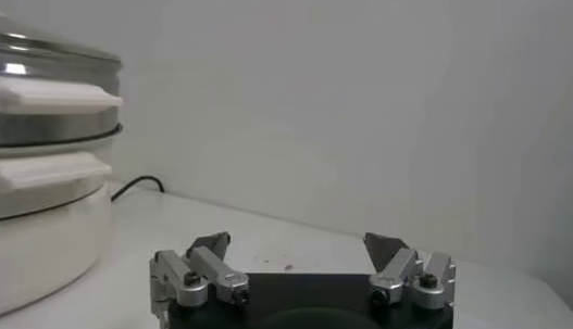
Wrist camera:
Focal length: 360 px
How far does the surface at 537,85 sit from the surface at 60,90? 549 mm.
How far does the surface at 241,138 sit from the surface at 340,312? 484 mm.
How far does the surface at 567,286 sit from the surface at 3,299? 669 mm.
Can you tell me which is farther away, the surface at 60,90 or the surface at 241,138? The surface at 241,138.
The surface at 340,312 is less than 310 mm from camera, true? Yes.
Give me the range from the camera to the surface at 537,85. 474 mm.
